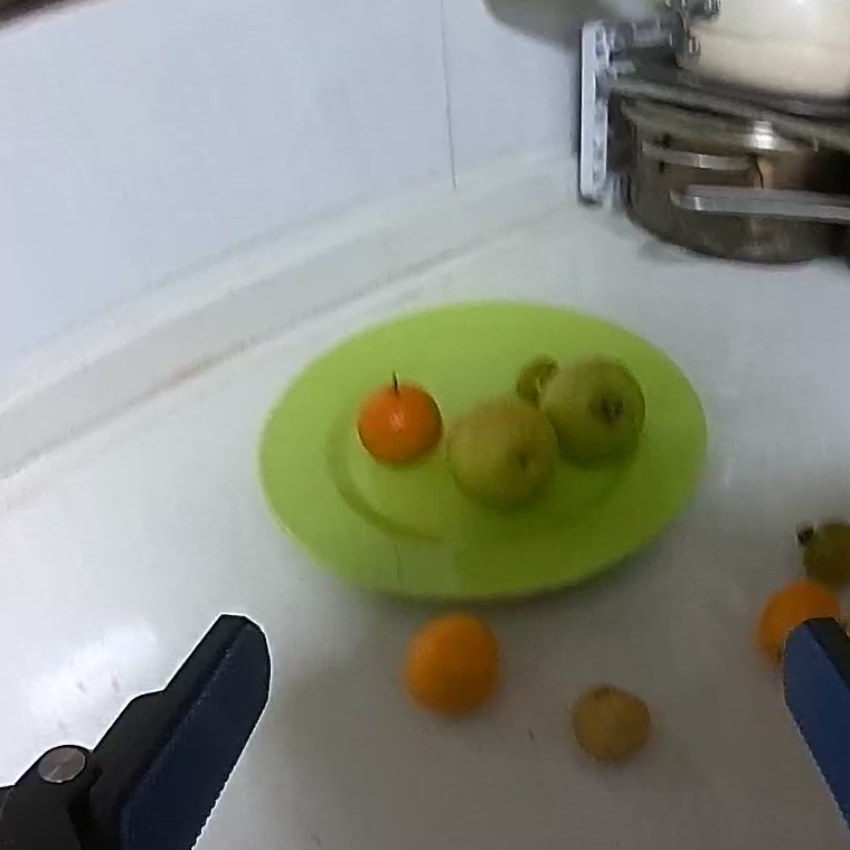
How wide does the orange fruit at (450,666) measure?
approximately 1.3 in
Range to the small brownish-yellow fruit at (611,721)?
approximately 8.3 in
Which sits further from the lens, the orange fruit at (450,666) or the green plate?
the green plate
